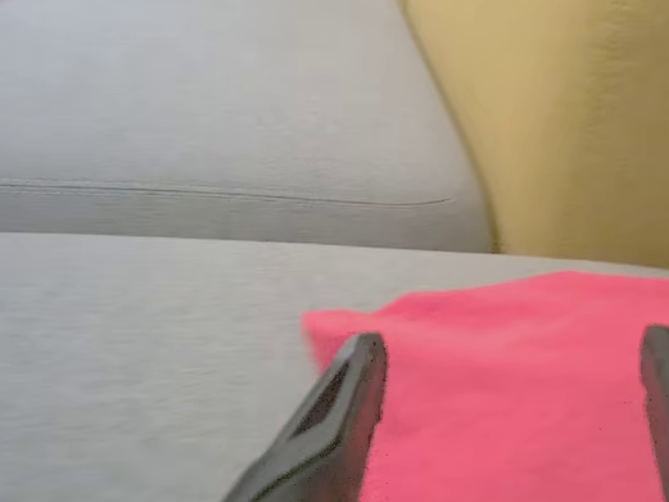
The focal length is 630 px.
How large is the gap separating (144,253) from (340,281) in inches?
4.01

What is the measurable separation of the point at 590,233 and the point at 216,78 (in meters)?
0.370

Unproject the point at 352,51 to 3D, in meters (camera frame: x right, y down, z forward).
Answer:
(0.025, -0.238, 0.799)

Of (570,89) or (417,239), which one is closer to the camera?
(570,89)

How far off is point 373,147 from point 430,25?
0.575 meters

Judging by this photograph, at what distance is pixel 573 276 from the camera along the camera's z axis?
0.228m

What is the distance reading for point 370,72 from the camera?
2.429 feet

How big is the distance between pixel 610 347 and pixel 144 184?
40.6 cm

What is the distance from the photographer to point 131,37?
72.2 cm

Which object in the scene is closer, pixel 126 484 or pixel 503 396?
pixel 503 396

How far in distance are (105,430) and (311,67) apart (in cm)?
54.2

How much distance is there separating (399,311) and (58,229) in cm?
35.9

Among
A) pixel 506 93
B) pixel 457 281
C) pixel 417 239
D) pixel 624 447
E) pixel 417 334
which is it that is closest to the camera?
pixel 624 447

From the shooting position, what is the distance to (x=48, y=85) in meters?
0.606

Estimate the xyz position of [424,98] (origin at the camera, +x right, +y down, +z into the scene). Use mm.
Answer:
(100, -171, 720)

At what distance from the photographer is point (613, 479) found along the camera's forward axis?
15.5 cm

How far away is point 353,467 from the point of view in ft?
0.288

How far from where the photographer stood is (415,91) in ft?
2.371

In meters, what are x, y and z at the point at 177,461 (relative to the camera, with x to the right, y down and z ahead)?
(-0.051, 0.070, 0.225)

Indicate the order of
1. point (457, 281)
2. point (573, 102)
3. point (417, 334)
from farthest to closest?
1. point (573, 102)
2. point (457, 281)
3. point (417, 334)

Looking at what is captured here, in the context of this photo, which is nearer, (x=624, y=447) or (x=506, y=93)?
(x=624, y=447)

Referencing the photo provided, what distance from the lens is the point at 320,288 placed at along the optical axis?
0.334 metres

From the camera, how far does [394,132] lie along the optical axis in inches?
23.82
